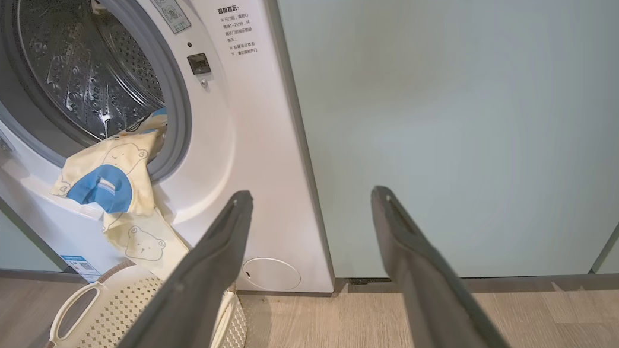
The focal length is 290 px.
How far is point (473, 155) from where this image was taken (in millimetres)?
348

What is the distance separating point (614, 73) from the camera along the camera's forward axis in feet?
0.89

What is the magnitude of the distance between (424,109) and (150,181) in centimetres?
41.9

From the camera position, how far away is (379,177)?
15.23 inches

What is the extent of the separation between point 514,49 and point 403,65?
0.350 feet

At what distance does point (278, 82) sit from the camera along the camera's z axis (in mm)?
321

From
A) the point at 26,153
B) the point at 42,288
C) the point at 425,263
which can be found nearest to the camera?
the point at 425,263

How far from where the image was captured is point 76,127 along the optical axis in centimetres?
53.0

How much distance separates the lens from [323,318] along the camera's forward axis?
57.3cm

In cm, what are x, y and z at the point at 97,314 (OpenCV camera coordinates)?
(-40.3, 26.8, 55.0)

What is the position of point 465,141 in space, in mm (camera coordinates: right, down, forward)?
(186, -38, 338)

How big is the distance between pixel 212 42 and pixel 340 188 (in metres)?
0.24

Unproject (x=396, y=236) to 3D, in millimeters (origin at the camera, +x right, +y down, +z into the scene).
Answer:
(24, 18, 82)

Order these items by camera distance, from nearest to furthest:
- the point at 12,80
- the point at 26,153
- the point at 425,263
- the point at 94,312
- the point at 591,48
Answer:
the point at 425,263, the point at 591,48, the point at 12,80, the point at 26,153, the point at 94,312

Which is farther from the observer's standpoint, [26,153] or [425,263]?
[26,153]

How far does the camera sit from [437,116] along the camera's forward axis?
0.32 meters

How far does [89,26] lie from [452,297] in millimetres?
817

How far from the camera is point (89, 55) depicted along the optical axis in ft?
2.02

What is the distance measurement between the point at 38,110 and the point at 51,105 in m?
0.03

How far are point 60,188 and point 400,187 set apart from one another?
20.33 inches

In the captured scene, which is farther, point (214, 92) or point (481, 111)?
point (214, 92)

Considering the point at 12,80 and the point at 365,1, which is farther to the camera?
the point at 12,80

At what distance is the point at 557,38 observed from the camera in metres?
0.26
